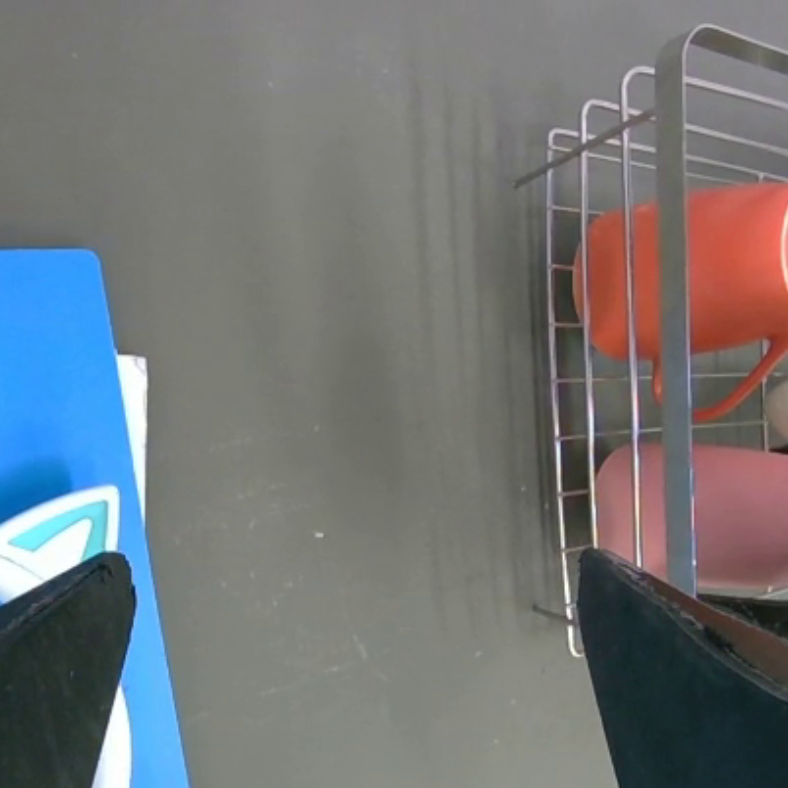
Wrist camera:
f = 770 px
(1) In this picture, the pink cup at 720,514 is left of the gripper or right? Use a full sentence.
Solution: To bring the tool in line with the pink cup at 720,514, nudge it right.
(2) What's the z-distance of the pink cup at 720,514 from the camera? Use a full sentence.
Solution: Seen from the camera, the pink cup at 720,514 lies at a depth of 35.6 cm.
